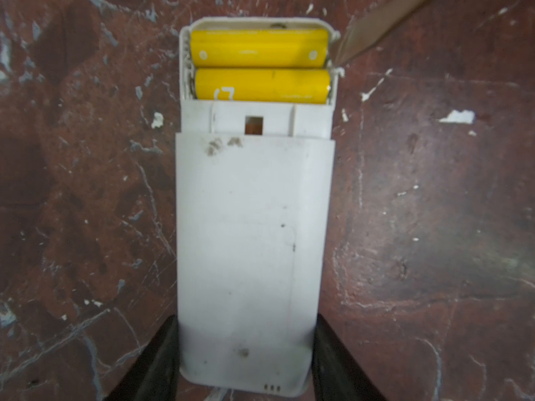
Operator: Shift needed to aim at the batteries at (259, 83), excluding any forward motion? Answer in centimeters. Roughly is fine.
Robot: Right 0 centimeters and up 9 centimeters
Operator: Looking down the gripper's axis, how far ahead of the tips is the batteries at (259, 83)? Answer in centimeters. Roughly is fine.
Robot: 2 centimeters
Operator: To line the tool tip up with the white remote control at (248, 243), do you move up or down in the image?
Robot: Up
